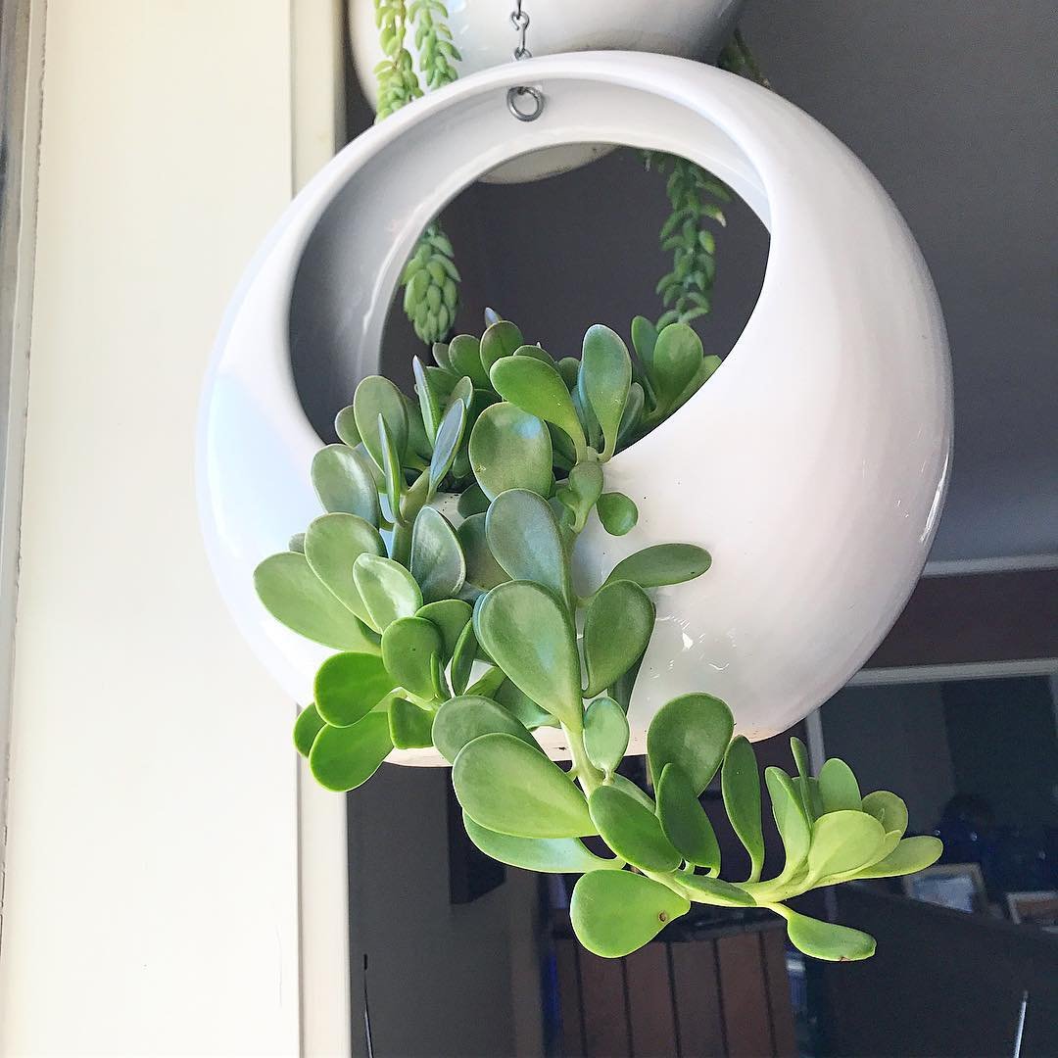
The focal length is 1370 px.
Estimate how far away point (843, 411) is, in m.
0.361
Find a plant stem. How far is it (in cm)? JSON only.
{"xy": [582, 761], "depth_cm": 32.6}
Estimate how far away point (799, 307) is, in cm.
37.1
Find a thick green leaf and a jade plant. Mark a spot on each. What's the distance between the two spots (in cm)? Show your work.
Thick green leaf: at (538, 850), depth ≈ 33.7 cm
Jade plant: at (541, 646), depth ≈ 31.8 cm
Difference in the image plane ≈ 5.2 cm
Depth difference = 33.7 - 31.8 = 1.9 cm
Distance = √(difference in the image plane² + depth difference²) = √(5.2² + 1.9²) = 5.5 cm
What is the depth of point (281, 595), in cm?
36.3
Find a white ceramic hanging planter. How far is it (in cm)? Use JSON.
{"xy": [711, 471], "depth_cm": 36.3}
